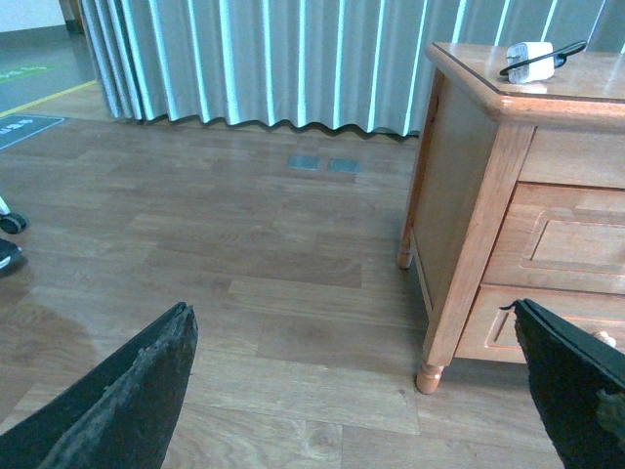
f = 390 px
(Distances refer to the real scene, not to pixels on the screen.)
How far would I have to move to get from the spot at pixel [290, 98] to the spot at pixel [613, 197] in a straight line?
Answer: Roughly 151.4 centimeters.
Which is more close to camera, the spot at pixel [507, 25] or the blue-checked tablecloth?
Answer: No blue-checked tablecloth in view, so I can't say.
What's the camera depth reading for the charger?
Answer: Roughly 39.5 centimeters.
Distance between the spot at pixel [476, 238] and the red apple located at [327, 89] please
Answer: I don't see the red apple anywhere in the frame.
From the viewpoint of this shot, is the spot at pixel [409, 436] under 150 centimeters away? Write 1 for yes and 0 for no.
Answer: 1
